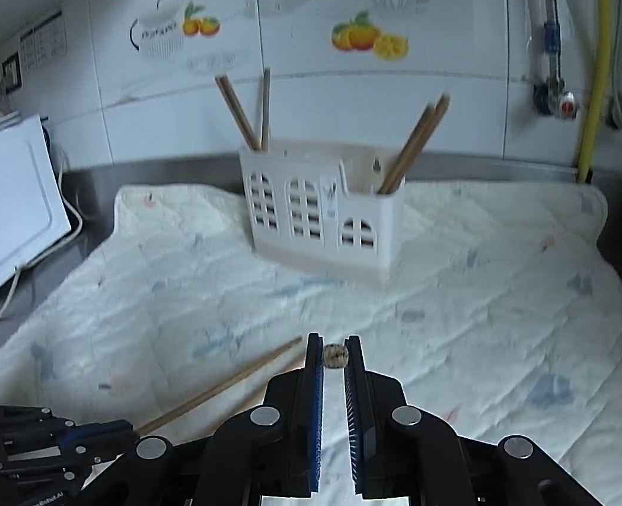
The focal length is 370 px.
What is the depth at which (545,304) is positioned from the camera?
0.336m

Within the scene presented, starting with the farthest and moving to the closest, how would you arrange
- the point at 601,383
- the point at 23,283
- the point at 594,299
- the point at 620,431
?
the point at 23,283 > the point at 594,299 > the point at 601,383 > the point at 620,431

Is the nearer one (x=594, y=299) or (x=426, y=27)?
(x=594, y=299)

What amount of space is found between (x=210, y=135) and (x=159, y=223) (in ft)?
0.552

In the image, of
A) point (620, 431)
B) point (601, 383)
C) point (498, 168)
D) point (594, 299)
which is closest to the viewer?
point (620, 431)

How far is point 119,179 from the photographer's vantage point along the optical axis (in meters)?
0.603

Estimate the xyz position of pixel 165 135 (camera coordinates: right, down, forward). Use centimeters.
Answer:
(-24.2, -19.3, 55.1)

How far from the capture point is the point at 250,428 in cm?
6.9

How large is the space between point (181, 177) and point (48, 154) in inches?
11.36

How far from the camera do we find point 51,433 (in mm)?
184

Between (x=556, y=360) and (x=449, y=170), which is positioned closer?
(x=556, y=360)

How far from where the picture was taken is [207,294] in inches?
16.36

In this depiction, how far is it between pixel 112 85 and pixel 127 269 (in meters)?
0.327

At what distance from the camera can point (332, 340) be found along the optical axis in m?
0.335

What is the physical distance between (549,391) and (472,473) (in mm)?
257

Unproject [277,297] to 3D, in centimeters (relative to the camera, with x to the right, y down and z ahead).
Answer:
(-3.7, 4.9, 40.2)

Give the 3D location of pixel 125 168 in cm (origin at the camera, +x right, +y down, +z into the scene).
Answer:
(-33.6, -15.1, 58.8)

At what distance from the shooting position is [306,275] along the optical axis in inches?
17.07

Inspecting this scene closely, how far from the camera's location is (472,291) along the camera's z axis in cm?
37.5

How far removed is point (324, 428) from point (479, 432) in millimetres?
118

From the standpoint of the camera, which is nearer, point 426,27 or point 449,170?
point 426,27

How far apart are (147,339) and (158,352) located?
2.8 cm

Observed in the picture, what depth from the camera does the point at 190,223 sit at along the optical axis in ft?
1.841
